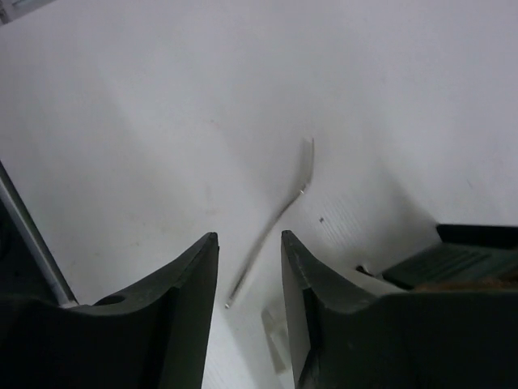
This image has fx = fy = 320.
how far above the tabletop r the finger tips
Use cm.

18.4 centimetres

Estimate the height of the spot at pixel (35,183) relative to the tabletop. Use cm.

0.0 centimetres

